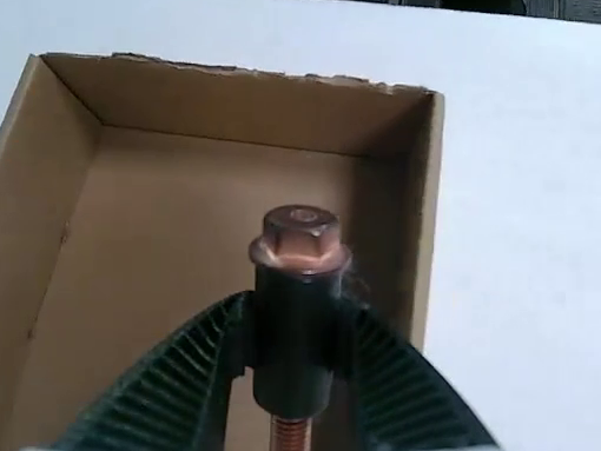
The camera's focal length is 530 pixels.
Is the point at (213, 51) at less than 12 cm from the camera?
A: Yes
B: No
B

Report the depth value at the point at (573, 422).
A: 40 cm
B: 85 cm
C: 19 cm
C

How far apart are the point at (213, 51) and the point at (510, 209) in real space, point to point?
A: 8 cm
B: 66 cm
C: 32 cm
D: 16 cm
D

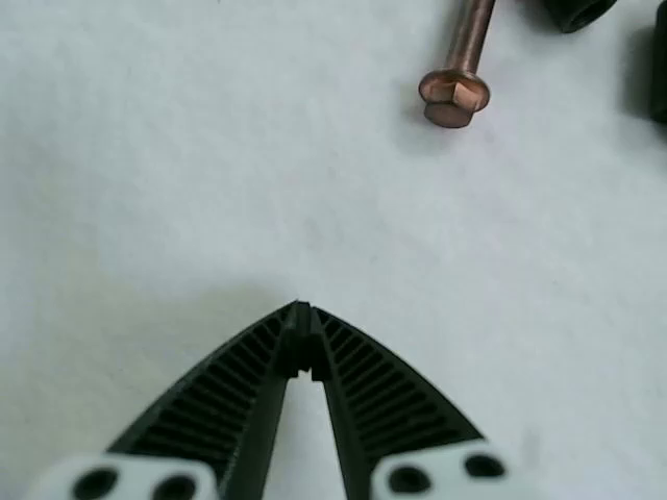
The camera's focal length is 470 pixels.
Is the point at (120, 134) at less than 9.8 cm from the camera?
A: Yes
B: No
B

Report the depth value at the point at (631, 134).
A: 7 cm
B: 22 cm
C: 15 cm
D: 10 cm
C

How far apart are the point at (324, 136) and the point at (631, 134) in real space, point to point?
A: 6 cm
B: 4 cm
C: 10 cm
C

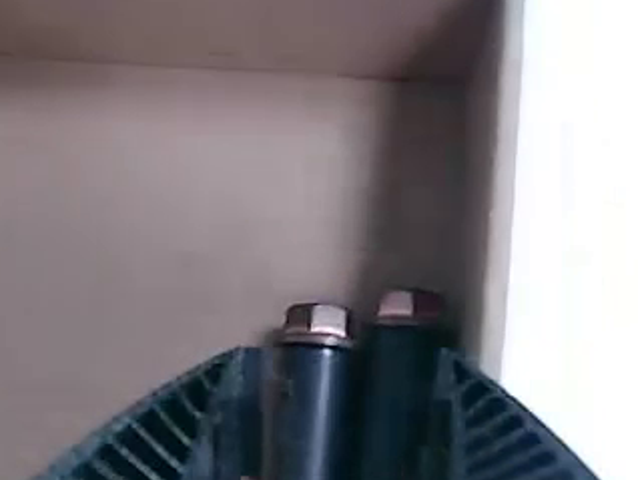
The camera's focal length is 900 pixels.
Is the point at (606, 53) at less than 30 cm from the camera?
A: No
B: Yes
B

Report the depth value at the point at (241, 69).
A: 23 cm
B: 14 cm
A

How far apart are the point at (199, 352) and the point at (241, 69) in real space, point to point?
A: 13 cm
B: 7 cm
B

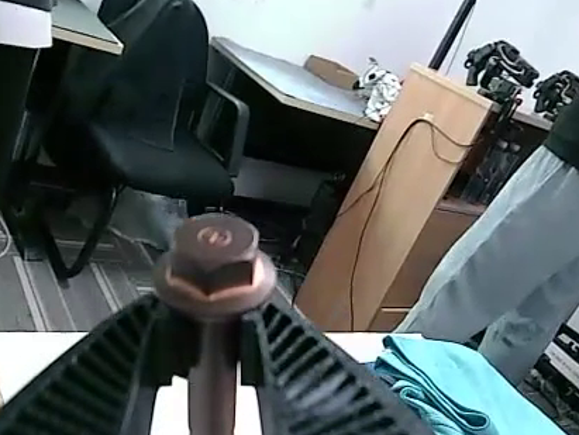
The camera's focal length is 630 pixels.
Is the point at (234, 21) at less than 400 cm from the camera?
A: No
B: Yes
B

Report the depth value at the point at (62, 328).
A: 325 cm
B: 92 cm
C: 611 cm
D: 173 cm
D

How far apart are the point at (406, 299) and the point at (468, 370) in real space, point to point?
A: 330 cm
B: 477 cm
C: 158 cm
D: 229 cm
C

